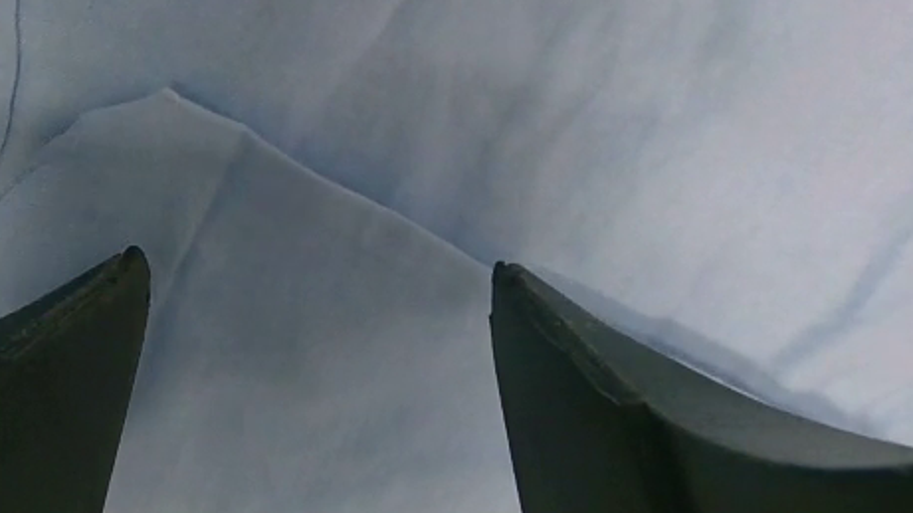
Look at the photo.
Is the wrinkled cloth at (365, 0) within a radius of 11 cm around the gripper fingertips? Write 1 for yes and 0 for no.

1

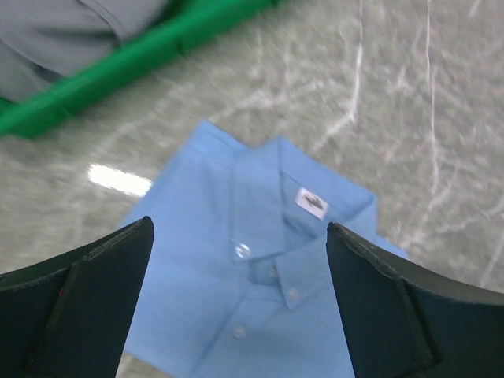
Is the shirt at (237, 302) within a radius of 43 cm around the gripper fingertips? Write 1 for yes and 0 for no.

1

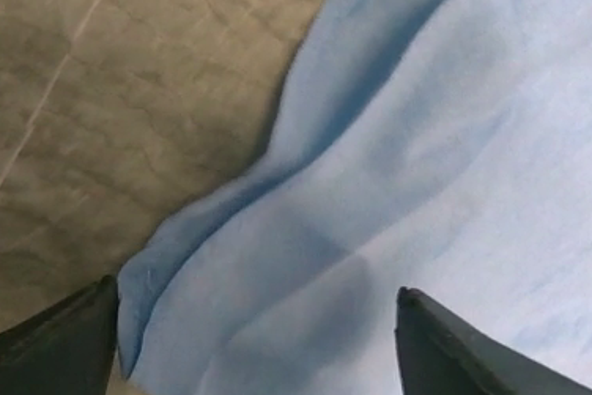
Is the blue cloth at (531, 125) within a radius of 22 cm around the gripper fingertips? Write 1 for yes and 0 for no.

1

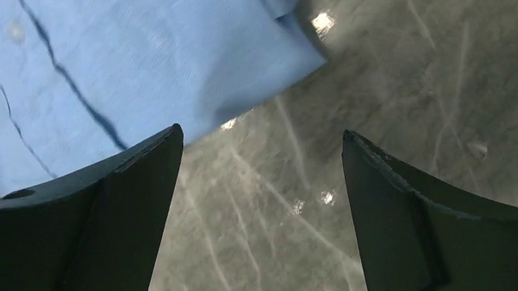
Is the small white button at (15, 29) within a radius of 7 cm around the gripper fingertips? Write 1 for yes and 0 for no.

0

